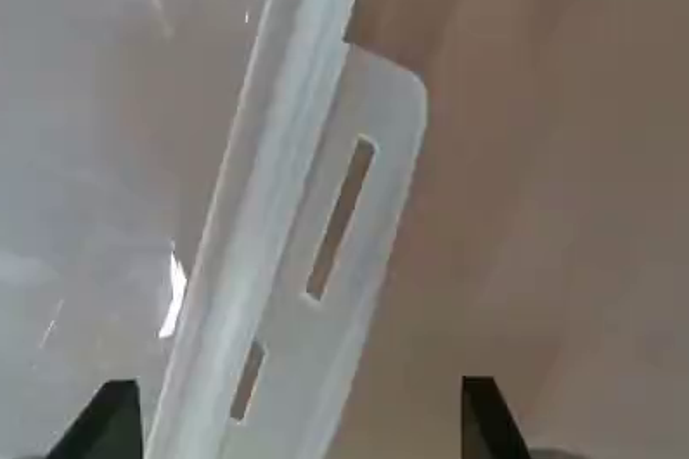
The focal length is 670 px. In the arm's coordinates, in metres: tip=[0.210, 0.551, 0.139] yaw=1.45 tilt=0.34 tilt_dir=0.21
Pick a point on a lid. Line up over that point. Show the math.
Lid: pixel (66, 28)
Where the gripper would land: (286, 158)
Error right in the image ≈ -0.078 m
Error up in the image ≈ 0.056 m
Image right, in the arm's axes = (cos(yaw), sin(yaw)) = (cos(1.45), sin(1.45)) = (0.121, 0.993)
Image up, in the arm's axes = (-sin(yaw), cos(yaw)) = (-0.993, 0.121)
Move = error right × image right + error up × image up = -0.078 × (0.121, 0.993) + 0.056 × (-0.993, 0.121) = (-0.065, -0.071) m
New position = tip + move = (0.210, 0.551) + (-0.065, -0.071) = (0.145, 0.480) m
Distance to move = √((-0.065)² + (-0.071)²) = 0.096 m
Already lined up (within 0.02 m)? 0.096 ≥ 0.02, so no
